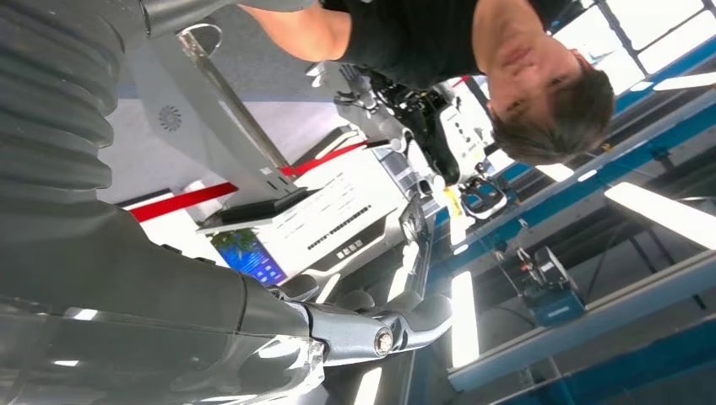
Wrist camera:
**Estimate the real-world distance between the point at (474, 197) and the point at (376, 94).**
Approximately 0.81 metres.

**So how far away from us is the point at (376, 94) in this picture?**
Close to 2.01 metres.

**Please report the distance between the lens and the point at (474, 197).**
Roughly 2.08 metres.

